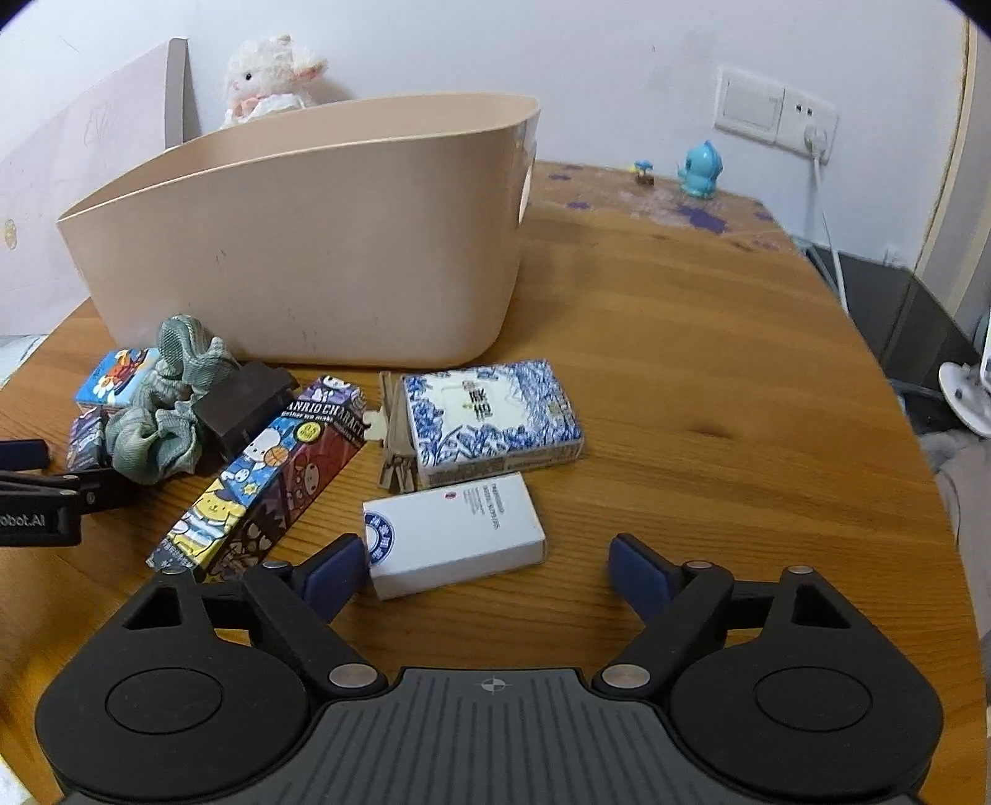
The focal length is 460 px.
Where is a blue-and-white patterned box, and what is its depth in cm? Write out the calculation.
Location: (503, 417)
Endpoints: (411, 432), (571, 407)
Size in pixels = √((571 − 411)² + (432 − 407)²) = 162 px
True size ≈ 6.3 cm
Depth = focal length × true size / size in pixels = 460 × 6.3 / 162 = 17.9 cm
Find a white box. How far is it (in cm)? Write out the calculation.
Location: (435, 537)
Endpoints: (444, 488), (462, 581)
Size in pixels = √((462 − 444)² + (581 − 488)²) = 95 px
True size ≈ 3.3 cm
Depth = focal length × true size / size in pixels = 460 × 3.3 / 95 = 16.0 cm
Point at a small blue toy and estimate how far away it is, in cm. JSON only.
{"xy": [703, 163], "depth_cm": 42.4}
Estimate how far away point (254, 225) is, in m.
0.157
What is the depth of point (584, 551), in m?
0.163
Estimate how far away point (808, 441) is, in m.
0.198
